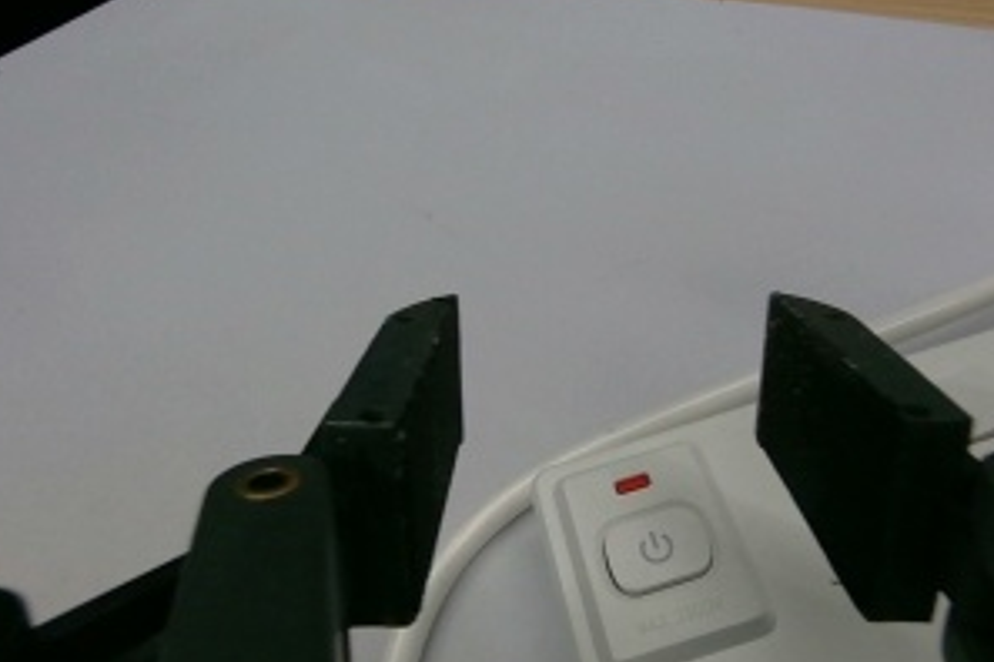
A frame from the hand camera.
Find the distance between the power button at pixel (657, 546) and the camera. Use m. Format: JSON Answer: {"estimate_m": 0.127}
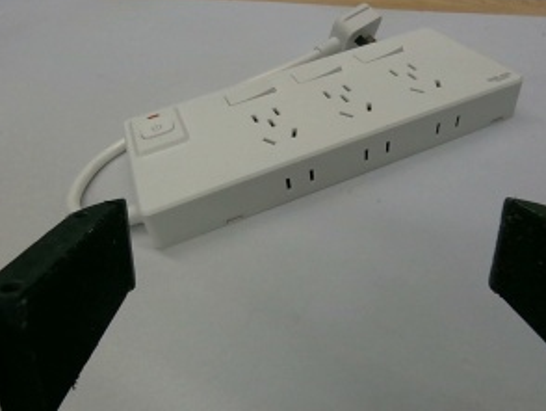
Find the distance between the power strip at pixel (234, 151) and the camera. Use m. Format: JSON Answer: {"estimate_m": 0.202}
